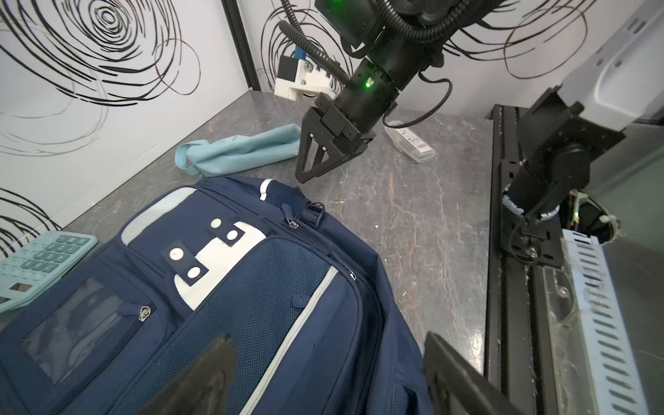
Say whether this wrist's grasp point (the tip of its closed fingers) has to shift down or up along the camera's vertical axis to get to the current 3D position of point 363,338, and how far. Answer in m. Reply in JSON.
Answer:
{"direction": "down", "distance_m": 0.068}

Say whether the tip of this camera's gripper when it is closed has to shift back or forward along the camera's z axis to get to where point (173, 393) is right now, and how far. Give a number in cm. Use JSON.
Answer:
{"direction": "back", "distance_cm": 3.1}

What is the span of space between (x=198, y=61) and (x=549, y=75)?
843mm

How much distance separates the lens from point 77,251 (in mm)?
382

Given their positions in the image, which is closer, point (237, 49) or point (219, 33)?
point (219, 33)

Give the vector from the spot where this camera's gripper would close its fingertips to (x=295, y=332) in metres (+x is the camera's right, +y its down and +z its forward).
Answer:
(-0.032, 0.057, 0.128)

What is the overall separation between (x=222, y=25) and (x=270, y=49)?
14.0cm

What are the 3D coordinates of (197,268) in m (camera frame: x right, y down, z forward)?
(-0.160, 0.065, 0.281)

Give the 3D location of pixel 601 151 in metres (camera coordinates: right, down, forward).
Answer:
(0.285, -0.059, 0.242)

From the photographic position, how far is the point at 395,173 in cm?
44.7

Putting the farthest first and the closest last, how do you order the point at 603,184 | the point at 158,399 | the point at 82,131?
the point at 82,131, the point at 603,184, the point at 158,399

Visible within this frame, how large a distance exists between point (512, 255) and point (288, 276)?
29.8 cm

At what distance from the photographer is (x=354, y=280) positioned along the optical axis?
25.7 cm

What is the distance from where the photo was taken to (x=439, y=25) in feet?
0.658

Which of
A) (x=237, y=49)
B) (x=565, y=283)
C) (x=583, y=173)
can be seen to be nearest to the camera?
(x=583, y=173)

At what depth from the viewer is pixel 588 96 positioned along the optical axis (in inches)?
8.83

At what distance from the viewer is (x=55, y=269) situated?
356mm

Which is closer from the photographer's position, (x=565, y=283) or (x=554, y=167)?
(x=554, y=167)

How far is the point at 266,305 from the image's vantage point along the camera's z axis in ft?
0.798

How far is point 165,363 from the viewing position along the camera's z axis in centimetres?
21.4

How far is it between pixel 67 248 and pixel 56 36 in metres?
0.354

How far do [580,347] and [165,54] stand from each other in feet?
2.919

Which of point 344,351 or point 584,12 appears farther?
point 584,12

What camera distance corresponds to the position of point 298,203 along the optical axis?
0.344 meters

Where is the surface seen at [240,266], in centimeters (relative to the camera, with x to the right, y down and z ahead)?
(-10.5, 6.1, 27.3)

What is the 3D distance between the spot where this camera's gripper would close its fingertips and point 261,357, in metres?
0.153

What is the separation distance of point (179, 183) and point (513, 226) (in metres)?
0.613
